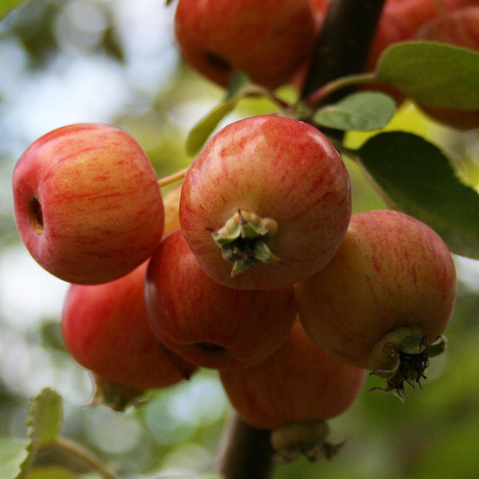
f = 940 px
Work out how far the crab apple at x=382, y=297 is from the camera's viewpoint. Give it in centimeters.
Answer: 21 centimetres.
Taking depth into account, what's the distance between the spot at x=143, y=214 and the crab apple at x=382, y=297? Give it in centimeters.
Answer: 6 centimetres.
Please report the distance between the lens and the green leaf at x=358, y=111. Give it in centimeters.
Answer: 25 centimetres.
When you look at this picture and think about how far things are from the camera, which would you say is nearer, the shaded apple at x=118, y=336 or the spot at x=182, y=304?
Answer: The spot at x=182, y=304.
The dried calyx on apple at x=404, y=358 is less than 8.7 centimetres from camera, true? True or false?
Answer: False.
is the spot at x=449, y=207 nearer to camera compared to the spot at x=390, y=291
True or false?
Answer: False.
